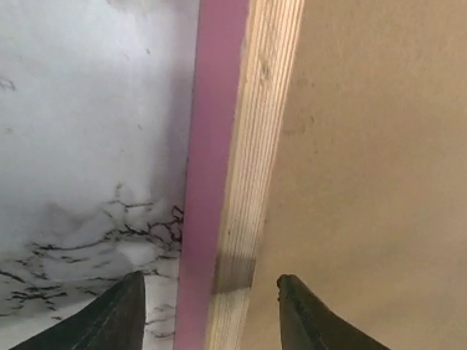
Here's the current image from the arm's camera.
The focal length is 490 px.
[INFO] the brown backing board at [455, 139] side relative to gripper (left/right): right
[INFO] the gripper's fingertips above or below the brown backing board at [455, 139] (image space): below
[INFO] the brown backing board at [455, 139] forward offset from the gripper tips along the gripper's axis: 6.9 centimetres
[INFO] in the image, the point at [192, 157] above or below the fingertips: above
